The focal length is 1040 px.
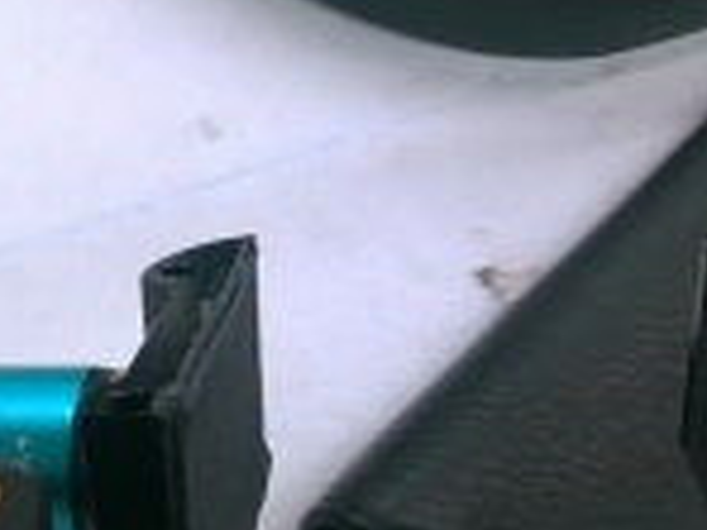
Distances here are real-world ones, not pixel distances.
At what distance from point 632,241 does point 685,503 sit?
5.0 cm

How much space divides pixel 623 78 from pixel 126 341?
131 mm

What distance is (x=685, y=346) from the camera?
0.161 m

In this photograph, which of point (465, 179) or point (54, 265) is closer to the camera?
point (54, 265)

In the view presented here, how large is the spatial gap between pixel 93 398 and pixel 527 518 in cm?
7.3

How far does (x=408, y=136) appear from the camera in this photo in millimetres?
203

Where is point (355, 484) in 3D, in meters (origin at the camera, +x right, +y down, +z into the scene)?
(0.000, 0.029, 0.134)

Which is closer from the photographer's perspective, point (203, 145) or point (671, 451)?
point (671, 451)

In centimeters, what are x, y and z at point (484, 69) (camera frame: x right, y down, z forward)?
(2.8, -4.2, 22.3)

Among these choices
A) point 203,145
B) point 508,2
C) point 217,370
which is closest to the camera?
point 217,370

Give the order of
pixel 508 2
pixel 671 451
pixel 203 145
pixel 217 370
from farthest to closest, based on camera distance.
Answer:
pixel 508 2, pixel 203 145, pixel 671 451, pixel 217 370

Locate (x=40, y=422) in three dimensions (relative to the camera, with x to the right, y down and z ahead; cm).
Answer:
(-2.4, 1.2, 8.0)

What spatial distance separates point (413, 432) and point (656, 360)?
0.140ft

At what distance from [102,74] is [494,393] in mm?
99

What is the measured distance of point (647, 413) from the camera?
0.493 ft

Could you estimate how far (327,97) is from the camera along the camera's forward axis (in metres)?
0.205

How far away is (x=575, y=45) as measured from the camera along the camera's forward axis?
22.9cm

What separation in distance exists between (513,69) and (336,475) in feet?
0.363

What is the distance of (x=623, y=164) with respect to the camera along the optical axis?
211mm

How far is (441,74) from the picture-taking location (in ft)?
0.715

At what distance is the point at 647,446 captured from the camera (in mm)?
146

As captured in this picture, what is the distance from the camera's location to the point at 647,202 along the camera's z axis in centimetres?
18.4
